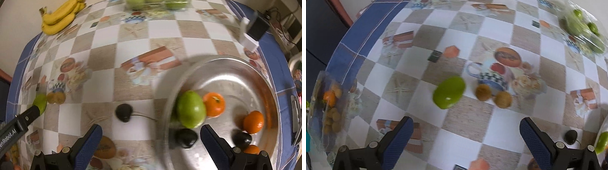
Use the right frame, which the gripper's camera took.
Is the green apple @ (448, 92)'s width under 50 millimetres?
yep

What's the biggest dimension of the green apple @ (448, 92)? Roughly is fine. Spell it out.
fifty-three millimetres

